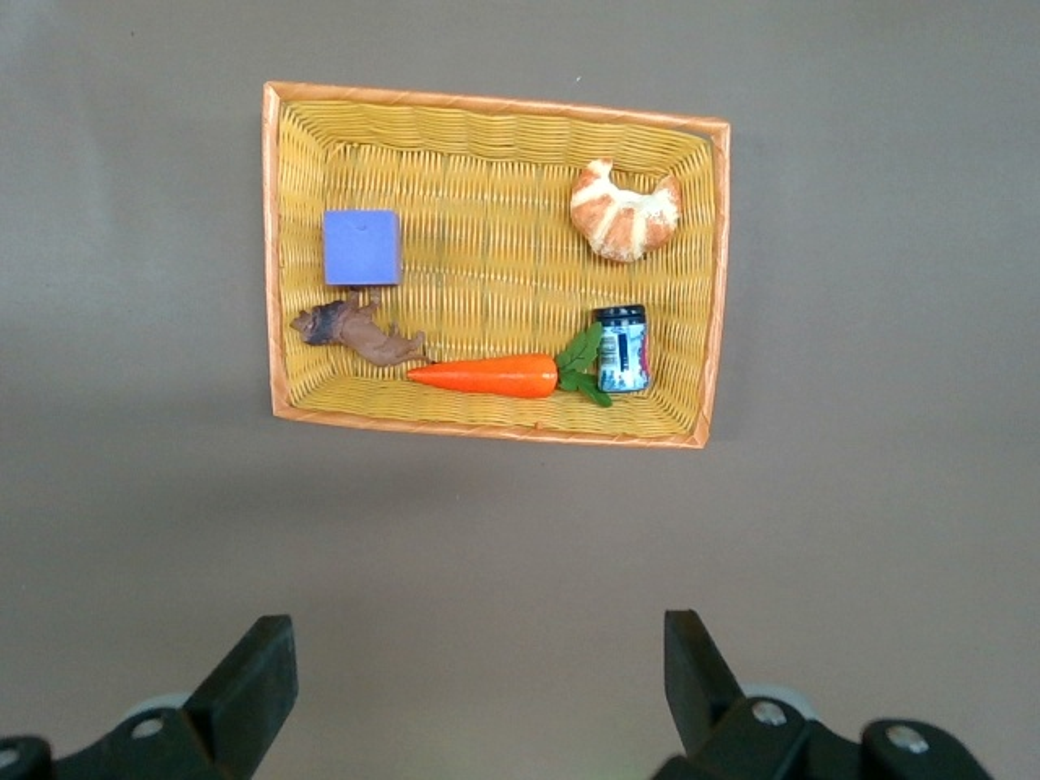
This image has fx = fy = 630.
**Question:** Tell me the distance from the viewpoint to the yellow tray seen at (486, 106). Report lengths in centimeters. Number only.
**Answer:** 52

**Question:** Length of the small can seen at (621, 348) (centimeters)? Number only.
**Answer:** 8

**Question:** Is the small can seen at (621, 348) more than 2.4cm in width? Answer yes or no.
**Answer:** yes

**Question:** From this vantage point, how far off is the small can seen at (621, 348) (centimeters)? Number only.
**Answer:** 57

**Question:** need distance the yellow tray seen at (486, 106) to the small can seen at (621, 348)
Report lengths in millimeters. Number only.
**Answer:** 236

